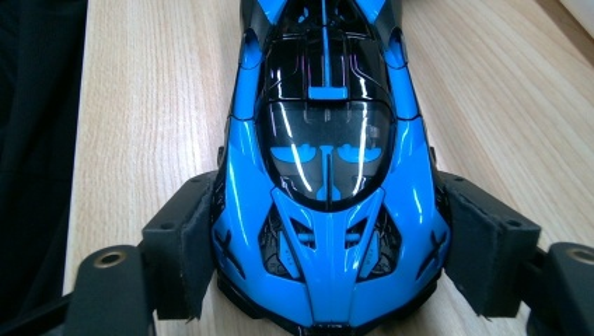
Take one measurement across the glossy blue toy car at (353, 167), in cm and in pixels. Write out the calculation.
Real size ≈ 5.5 cm
Edges: (220, 167), (433, 167)
Size in pixels = 433 − 220 = 213 px
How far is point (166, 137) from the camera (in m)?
0.127
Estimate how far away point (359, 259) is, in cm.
7.0
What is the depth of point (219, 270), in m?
0.077
